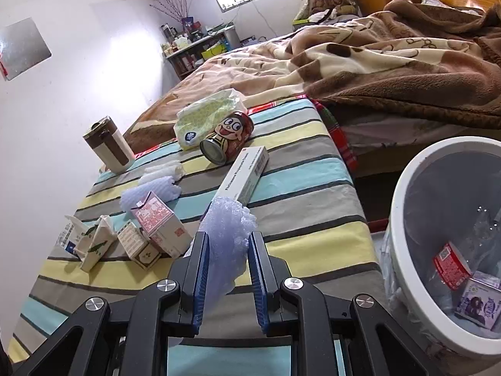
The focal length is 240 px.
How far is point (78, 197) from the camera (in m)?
1.245
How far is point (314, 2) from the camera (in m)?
1.744
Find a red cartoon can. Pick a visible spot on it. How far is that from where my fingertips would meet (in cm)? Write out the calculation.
Where the fingertips would meet: pixel (226, 246), depth ~ 12.9 cm
Red cartoon can: pixel (221, 147), depth ~ 33.7 cm
Ahead = object depth - fingertip depth = 33.7 - 12.9 = 20.8 cm
Right of the fingertips ~ -0.7 cm
Down from the fingertips ~ -8.5 cm
Total distance = sqrt(ahead**2 + right**2 + down**2) = sqrt(20.8**2 + (-0.7)**2 + (-8.5)**2) = 22.5 cm
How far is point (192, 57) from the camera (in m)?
2.319
